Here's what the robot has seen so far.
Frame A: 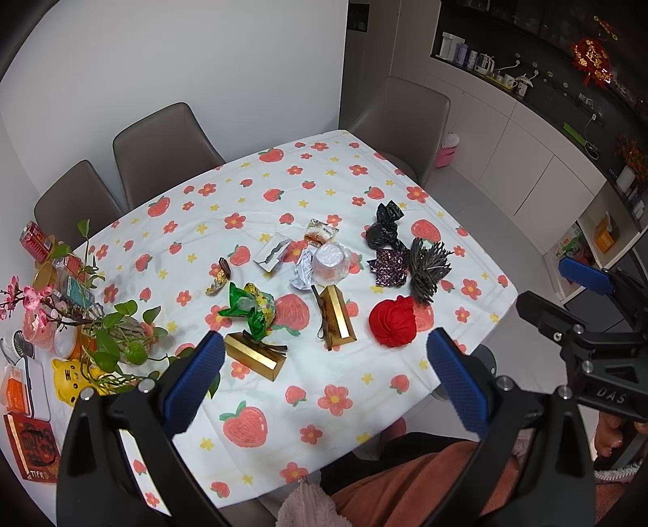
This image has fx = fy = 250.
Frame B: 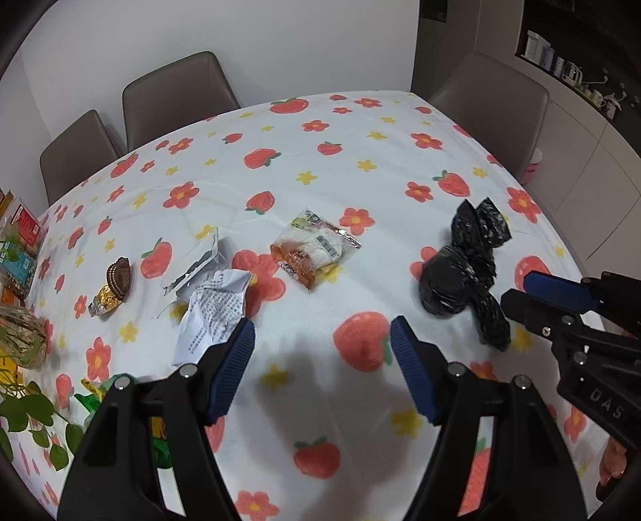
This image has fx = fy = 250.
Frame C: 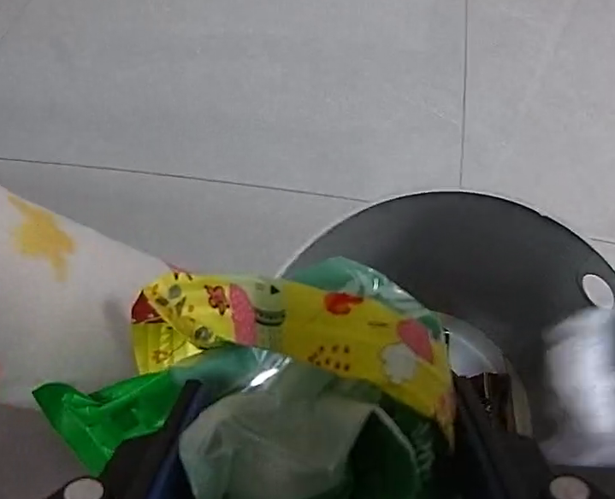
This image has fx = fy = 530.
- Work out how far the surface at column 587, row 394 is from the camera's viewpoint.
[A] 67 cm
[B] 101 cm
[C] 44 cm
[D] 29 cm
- [D]
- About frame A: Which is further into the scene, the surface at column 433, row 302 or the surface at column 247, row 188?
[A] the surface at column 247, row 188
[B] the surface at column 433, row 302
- [A]
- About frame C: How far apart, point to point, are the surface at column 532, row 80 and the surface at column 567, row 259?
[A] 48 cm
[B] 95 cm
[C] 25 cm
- [A]
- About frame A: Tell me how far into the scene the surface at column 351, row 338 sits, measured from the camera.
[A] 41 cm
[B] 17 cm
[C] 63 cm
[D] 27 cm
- [A]
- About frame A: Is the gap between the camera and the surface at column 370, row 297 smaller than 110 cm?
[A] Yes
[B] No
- [A]
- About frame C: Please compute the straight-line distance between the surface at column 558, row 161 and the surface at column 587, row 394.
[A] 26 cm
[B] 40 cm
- [B]
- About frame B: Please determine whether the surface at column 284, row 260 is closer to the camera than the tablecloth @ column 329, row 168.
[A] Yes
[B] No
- [A]
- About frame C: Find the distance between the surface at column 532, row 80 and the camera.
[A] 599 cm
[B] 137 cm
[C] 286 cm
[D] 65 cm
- [D]
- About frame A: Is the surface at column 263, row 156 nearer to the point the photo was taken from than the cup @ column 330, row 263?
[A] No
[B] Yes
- [A]
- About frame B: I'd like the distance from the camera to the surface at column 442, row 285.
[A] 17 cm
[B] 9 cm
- [A]
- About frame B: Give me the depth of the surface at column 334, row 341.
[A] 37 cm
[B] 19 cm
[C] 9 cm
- [B]
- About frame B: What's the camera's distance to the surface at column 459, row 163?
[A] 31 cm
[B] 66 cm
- [A]
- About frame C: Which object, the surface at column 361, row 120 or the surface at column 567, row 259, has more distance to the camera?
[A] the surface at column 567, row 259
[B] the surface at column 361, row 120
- [B]
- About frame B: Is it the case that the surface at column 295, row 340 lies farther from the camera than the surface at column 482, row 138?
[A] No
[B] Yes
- [A]
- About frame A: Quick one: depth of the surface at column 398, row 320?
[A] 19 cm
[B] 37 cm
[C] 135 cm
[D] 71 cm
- [B]
